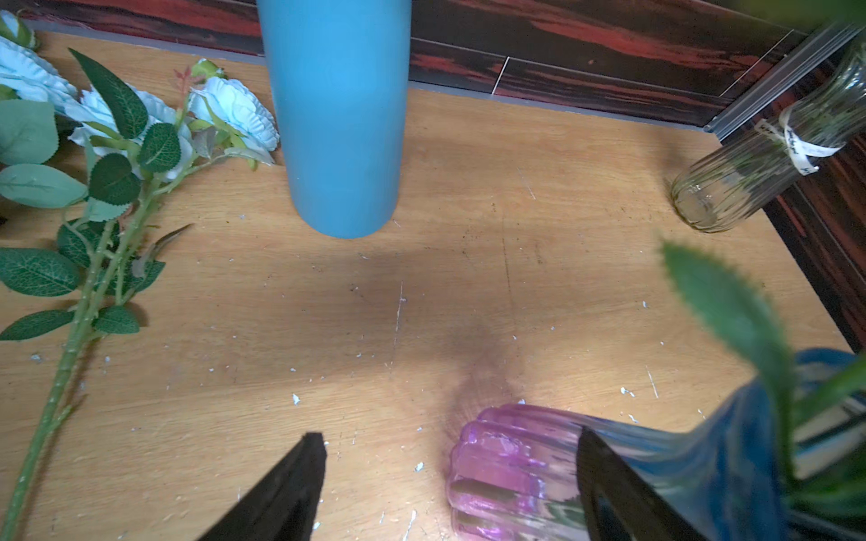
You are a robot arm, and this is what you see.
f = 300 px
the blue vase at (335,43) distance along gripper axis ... 12.3 centimetres
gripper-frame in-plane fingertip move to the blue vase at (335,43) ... left by 5.4 centimetres; up by 11.6 centimetres
